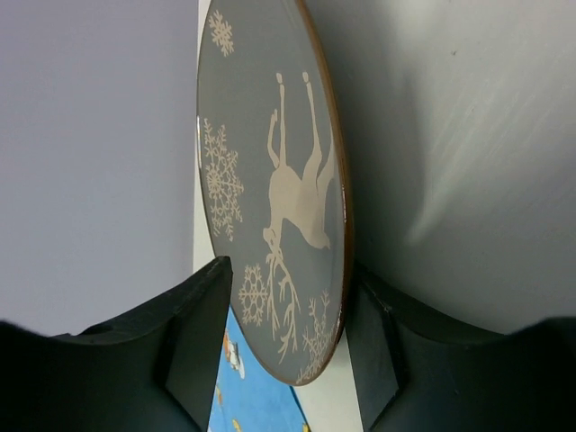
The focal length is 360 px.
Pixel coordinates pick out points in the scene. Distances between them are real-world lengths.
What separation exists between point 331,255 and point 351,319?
28mm

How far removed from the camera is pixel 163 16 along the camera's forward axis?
1.154 feet

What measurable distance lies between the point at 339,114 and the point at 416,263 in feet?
0.220

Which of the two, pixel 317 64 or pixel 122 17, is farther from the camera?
pixel 122 17

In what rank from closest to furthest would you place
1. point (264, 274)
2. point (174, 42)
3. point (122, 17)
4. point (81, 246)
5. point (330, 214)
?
point (330, 214)
point (264, 274)
point (122, 17)
point (174, 42)
point (81, 246)

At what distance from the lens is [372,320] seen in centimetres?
8.9

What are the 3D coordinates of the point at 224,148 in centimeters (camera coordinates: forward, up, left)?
(25.7, 4.8, 4.4)

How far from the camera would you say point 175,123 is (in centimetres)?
43.5

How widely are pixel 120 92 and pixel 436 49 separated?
37.1cm

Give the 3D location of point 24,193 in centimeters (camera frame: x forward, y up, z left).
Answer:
(41.5, 2.6, 30.8)

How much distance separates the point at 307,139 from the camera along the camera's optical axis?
0.144 m

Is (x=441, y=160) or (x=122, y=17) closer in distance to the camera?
(x=441, y=160)

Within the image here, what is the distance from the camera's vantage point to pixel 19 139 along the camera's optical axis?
37.4cm

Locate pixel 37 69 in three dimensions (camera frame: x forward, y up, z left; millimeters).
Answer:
(339, 140, 240)

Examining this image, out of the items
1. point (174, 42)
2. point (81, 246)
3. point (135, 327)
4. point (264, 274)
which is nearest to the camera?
point (135, 327)

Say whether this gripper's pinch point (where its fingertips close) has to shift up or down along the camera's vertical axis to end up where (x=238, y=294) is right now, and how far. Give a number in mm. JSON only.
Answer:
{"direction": "down", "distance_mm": 38}

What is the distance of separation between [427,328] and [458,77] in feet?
0.219

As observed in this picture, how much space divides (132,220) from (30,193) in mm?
128

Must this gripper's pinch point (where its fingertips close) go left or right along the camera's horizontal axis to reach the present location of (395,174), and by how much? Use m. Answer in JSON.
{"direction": "right", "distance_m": 0.038}

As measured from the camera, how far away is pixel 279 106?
0.167 m

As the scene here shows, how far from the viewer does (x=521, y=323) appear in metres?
0.087

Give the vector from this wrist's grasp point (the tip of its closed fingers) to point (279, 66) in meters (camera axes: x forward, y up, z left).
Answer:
(0.010, 0.088, 0.003)

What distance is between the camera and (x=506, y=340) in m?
0.039

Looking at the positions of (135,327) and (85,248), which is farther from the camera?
(85,248)

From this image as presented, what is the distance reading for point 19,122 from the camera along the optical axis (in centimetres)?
36.3

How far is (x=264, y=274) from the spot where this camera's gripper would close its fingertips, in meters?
0.077
